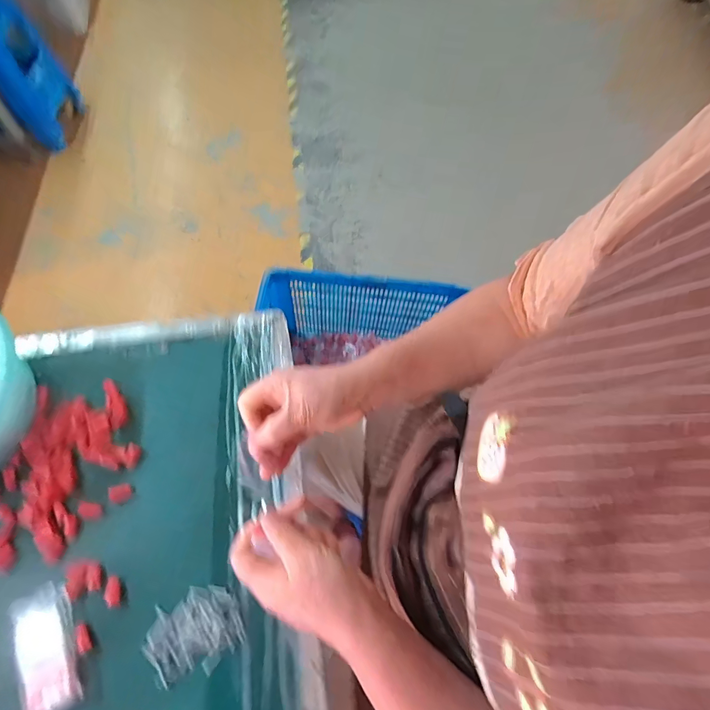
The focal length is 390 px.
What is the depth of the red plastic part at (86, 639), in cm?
38.8
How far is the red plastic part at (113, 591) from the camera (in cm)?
40.6
